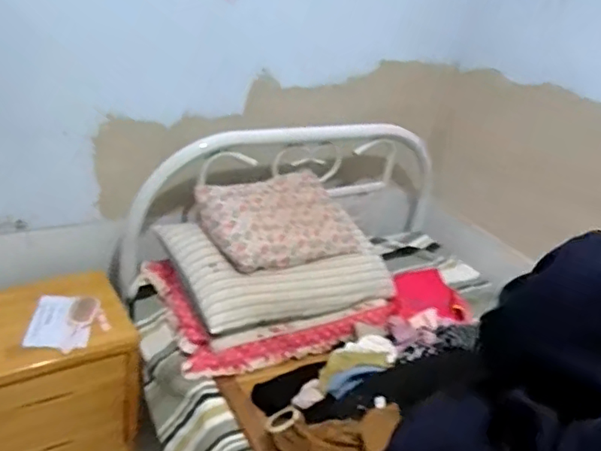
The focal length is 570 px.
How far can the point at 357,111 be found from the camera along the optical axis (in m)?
2.19

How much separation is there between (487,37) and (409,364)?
1.49m

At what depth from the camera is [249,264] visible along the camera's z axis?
5.185 feet

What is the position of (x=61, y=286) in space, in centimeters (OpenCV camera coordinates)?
(-69.2, 17.5, 161.7)

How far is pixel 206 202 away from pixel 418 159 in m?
0.96

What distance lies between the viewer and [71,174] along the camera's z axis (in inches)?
72.41

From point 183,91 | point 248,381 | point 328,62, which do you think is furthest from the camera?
point 328,62

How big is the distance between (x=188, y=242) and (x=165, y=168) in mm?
222

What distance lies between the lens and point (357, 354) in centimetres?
150.8

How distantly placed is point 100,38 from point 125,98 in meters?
0.23

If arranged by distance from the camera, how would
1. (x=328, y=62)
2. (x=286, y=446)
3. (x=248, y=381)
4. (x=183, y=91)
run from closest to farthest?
(x=286, y=446) < (x=248, y=381) < (x=183, y=91) < (x=328, y=62)

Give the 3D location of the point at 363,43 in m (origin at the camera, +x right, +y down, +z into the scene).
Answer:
(0.243, -0.697, 2.193)

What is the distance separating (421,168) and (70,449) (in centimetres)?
160.0

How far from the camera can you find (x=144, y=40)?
173.7 cm

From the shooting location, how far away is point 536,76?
7.425 ft

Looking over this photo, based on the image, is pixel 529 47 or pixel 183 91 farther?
pixel 529 47

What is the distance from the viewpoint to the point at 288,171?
190.5 centimetres

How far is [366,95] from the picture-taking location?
216.5cm

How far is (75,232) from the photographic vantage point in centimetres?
187.3

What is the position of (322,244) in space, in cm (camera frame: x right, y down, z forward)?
(6.8, 5.9, 176.4)

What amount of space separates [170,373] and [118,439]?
1.298 feet

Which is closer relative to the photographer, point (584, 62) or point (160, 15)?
point (160, 15)

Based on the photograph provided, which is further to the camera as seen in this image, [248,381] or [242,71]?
[242,71]
